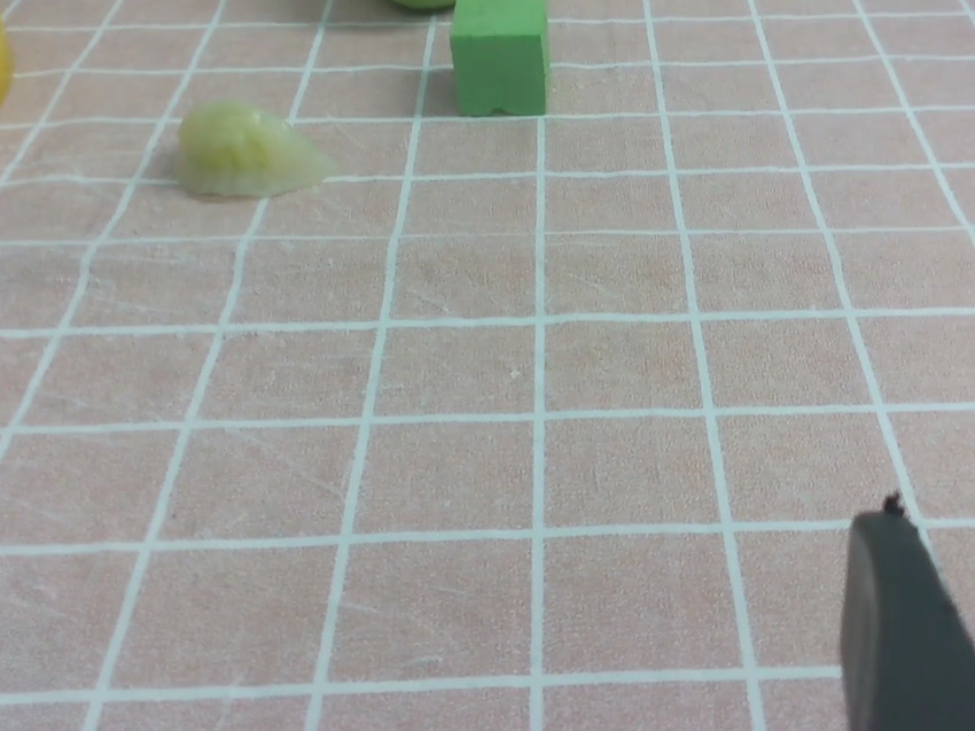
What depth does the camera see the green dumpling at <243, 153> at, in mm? ~371 mm
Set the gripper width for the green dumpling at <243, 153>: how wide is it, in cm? ~3.2 cm
